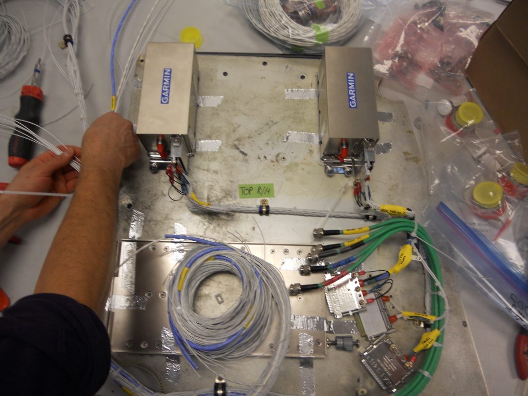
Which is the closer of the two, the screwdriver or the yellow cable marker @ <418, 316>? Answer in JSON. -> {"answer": "yellow cable marker"}
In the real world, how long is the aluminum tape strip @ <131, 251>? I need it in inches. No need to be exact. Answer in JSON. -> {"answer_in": 5}
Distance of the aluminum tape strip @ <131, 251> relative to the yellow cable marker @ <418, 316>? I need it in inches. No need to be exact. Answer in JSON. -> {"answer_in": 18}
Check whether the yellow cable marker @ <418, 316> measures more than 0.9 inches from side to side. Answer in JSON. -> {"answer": false}
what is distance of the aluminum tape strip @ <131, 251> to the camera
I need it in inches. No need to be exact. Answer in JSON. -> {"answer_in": 28}
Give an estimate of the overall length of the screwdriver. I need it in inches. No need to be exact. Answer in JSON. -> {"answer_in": 8}
